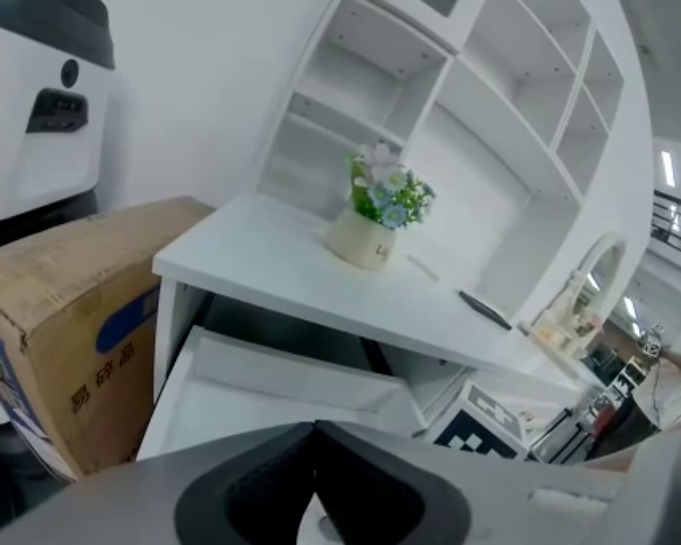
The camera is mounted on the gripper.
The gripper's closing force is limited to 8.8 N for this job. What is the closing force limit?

The closing force limit is 8.8 N.

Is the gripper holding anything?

No, nothing visible

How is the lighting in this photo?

Bright and fairly even

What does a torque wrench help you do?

It helps you tighten a bolt or nut to a set torque.

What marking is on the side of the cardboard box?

It has dark Chinese characters and a blue rounded shape printed on it.

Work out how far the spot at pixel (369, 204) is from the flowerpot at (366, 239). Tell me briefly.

The 3D distance between the spot at pixel (369, 204) and the flowerpot at (366, 239) comes to 56 mm.

